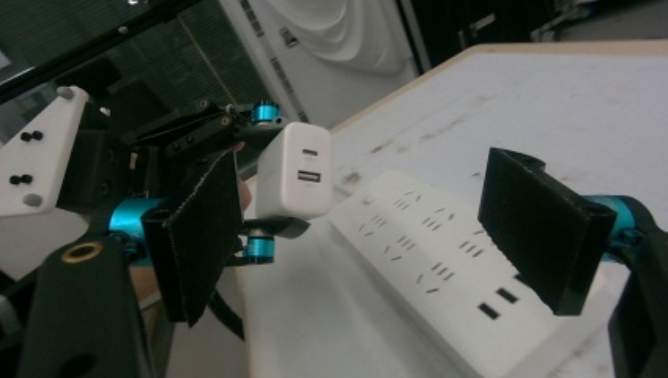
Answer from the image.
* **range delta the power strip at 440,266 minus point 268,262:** 3.4 centimetres.
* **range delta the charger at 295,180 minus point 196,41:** -198.4 centimetres.
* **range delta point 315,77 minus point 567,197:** 176.4 centimetres.
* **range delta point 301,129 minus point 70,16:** -175.9 centimetres.
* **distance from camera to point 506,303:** 18.8 centimetres.
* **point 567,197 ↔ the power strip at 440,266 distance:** 16.1 centimetres.
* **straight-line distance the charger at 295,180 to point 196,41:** 234.8 centimetres.
